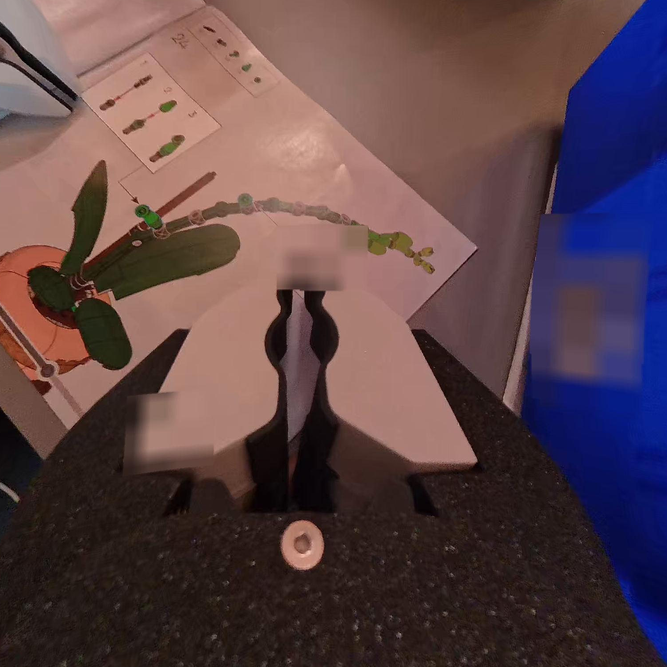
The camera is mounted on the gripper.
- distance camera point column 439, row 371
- Estimated at 0.086 metres.
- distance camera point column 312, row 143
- Estimated at 0.167 metres.
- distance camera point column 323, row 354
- Estimated at 0.103 metres.
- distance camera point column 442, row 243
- Estimated at 0.167 metres.
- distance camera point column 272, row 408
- Estimated at 0.074 metres.
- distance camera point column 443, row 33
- Estimated at 0.194 metres.
